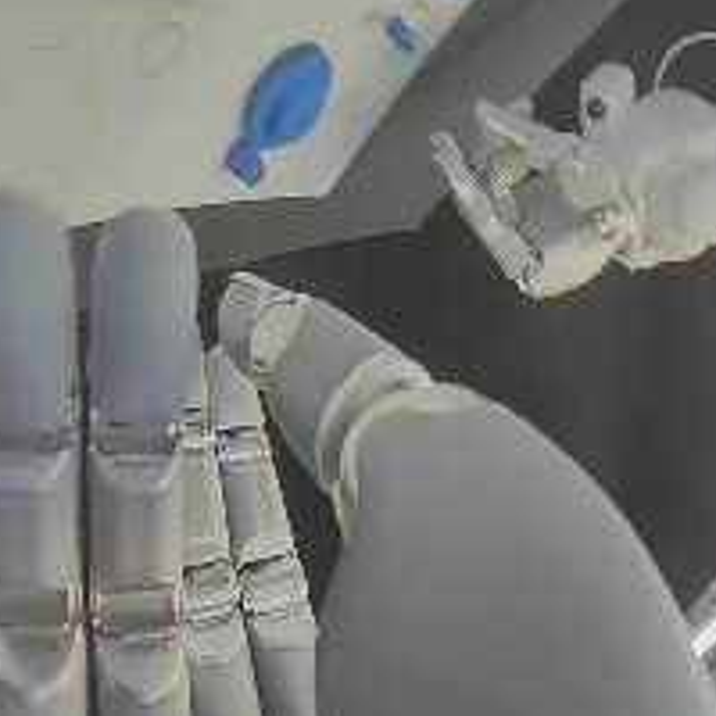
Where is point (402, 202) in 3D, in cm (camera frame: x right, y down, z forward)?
(6.5, -18.6, 71.2)

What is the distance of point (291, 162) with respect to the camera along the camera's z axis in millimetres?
376

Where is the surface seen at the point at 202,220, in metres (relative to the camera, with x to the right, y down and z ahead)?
(-0.111, -0.082, 0.338)

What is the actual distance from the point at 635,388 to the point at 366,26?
0.87 meters

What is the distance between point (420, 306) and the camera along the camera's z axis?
984mm

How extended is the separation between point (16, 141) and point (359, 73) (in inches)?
9.46

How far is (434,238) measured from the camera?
3.132ft

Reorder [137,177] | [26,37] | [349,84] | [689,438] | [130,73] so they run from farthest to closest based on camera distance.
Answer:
[689,438], [349,84], [137,177], [130,73], [26,37]

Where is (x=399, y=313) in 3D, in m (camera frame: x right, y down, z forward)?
(0.084, -0.074, 0.996)

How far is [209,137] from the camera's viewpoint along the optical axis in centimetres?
27.3

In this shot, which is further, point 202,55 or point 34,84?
point 202,55

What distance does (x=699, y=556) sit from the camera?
939 millimetres

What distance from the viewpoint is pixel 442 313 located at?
38.54 inches

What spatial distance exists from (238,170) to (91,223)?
9.4 centimetres

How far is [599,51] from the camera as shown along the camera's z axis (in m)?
0.67

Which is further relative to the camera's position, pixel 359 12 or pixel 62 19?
pixel 359 12

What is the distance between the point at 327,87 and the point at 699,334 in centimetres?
93.5

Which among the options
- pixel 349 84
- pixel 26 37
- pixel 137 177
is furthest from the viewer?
pixel 349 84

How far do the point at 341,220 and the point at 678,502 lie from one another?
905 millimetres

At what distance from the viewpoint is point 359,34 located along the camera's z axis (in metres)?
0.30

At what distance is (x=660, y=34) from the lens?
0.62 meters

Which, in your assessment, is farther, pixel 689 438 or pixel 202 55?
pixel 689 438

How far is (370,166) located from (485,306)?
515mm
